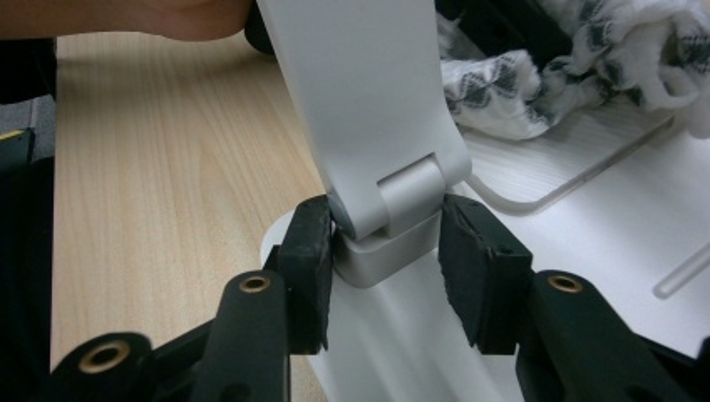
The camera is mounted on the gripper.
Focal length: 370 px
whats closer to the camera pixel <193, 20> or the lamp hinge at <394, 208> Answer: the lamp hinge at <394, 208>
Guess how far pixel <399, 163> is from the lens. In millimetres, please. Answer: 81 mm
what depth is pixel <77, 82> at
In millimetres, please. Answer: 216 mm
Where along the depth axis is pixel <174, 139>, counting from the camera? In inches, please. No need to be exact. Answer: 7 in
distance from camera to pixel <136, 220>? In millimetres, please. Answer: 150 mm
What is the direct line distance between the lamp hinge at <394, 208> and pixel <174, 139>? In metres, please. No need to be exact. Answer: 0.14 m
